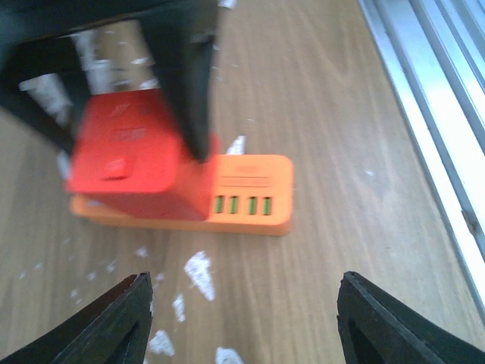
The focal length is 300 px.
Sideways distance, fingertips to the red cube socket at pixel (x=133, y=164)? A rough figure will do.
5 centimetres to the left
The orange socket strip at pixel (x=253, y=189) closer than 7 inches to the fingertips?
Yes
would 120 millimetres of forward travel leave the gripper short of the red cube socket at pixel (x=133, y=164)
No
